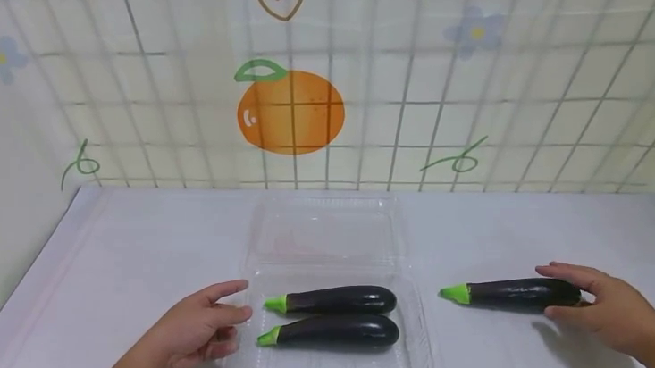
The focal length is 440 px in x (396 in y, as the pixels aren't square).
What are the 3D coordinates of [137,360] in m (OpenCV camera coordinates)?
(-0.181, 0.187, 0.398)

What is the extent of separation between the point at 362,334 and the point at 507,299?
0.192 metres

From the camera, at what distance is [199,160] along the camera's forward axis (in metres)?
0.724

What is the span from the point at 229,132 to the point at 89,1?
0.852 feet

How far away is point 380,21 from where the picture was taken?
552mm

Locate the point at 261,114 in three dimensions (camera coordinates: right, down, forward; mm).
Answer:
(-97, -113, 649)

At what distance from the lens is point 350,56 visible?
0.582m

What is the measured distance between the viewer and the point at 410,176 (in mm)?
739

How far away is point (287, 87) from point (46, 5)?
328mm

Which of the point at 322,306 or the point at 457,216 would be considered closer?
the point at 322,306

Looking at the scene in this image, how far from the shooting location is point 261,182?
0.759 m

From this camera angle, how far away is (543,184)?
75.1cm

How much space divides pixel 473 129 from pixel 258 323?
42.7cm

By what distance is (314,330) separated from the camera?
532 millimetres

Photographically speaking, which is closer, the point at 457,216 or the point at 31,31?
the point at 31,31

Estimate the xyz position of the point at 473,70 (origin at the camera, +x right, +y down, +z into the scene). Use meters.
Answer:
(0.184, -0.161, 0.598)

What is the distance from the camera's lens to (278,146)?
0.696m

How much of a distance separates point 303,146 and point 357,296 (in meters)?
0.273

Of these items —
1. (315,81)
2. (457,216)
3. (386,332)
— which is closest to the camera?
(386,332)

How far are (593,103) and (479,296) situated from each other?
1.075ft

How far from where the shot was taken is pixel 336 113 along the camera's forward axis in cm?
65.1

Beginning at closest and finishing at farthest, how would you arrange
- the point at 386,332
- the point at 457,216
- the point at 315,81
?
the point at 386,332, the point at 315,81, the point at 457,216
